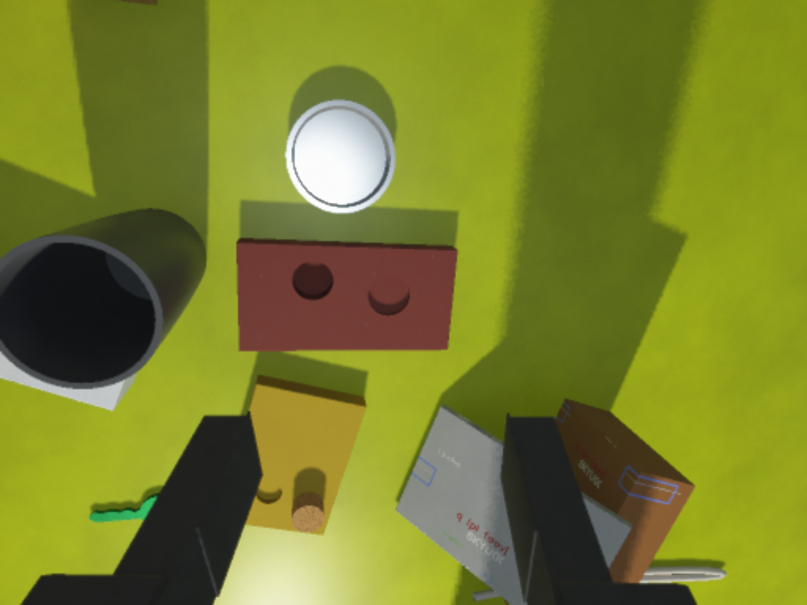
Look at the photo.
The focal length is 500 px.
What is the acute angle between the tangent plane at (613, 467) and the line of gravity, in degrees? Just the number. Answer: 0
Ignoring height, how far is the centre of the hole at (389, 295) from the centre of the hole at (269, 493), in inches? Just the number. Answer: 5.6
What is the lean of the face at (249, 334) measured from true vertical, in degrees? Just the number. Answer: 90
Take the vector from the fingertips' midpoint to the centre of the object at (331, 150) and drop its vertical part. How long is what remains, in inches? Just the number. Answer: 2.5
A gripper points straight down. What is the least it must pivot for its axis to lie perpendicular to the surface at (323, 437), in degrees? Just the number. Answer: 0
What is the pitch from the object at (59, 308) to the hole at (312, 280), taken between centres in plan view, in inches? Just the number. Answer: 3.2
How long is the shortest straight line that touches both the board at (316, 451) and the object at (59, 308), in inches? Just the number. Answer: 2.3
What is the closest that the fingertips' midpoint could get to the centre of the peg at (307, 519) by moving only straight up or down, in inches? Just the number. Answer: 5.6
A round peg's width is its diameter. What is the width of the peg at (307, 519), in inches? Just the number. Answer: 0.7
